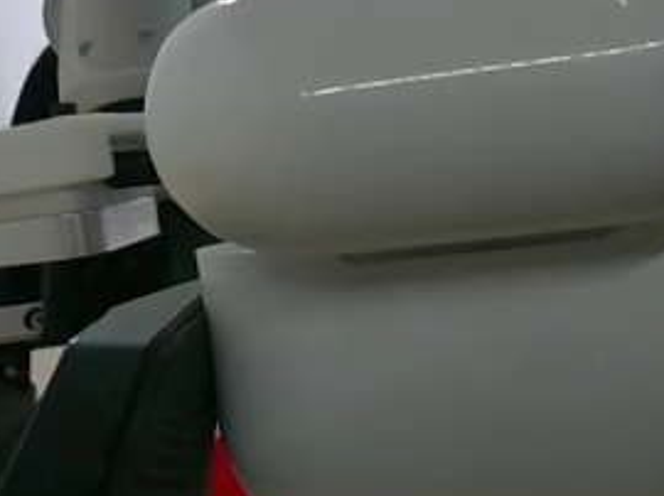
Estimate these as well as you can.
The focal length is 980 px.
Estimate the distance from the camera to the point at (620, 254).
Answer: 82 millimeters
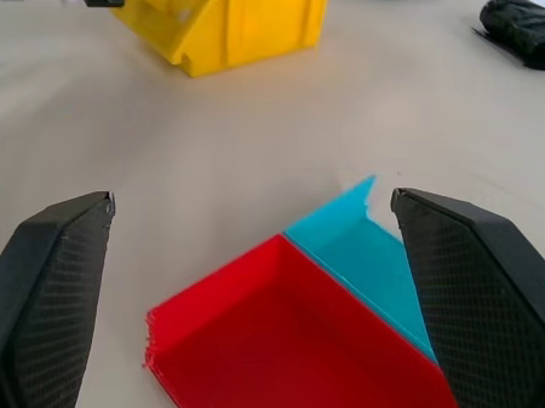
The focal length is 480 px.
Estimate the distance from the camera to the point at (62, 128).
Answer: 338 millimeters
